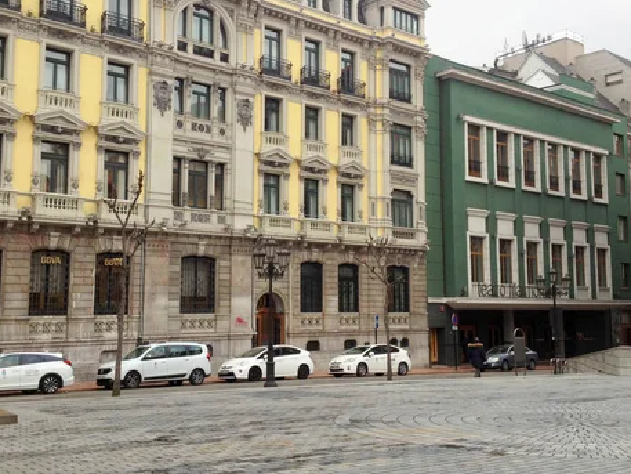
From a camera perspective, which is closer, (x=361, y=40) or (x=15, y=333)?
(x=15, y=333)

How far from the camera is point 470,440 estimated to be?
13086 millimetres

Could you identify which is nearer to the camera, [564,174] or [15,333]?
[15,333]

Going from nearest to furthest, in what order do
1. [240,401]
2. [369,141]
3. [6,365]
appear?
[240,401]
[6,365]
[369,141]

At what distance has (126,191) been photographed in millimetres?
34501

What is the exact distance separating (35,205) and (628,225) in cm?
4467

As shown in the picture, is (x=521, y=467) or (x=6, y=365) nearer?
(x=521, y=467)

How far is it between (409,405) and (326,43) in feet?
90.8

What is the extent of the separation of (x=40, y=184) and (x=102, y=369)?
8.16 metres

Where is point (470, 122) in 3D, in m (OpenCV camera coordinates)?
(9.20, -6.83, 48.77)

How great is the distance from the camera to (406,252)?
4479 cm

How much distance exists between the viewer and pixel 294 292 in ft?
130

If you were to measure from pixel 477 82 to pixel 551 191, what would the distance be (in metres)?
9.89

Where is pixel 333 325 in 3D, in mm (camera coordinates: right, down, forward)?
(896, 4433, 41280)

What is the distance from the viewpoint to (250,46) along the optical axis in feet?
129

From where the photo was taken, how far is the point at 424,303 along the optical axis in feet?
149

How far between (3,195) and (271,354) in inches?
478

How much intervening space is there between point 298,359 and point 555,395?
14.2 m

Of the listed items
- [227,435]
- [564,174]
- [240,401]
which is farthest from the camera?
[564,174]

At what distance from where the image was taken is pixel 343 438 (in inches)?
515

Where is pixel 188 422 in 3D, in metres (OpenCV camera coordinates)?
(-2.33, 3.39, 15.05)

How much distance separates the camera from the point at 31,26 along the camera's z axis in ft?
106

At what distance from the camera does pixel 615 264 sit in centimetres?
5866
